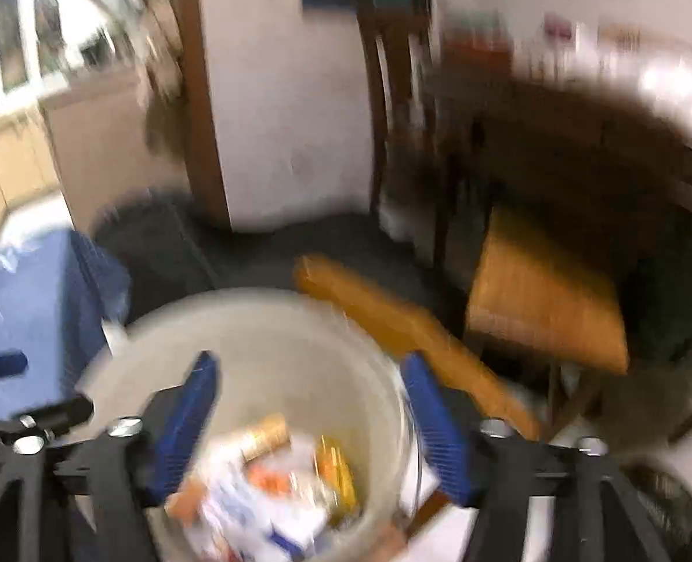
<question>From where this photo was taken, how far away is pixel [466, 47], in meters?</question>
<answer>The distance from the camera to pixel [466, 47] is 1.268 m.</answer>
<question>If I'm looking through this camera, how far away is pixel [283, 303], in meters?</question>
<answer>The estimated depth of pixel [283, 303] from the camera is 0.299 m.</answer>
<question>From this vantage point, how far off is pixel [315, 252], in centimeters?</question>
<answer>In this image, the depth of pixel [315, 252] is roughly 108.2 cm.</answer>
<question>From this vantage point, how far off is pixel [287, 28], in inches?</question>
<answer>The camera sees pixel [287, 28] at a depth of 38.9 in.</answer>
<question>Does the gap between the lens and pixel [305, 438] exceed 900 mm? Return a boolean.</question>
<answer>false</answer>
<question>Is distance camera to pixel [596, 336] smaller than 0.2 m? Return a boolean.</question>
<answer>false</answer>
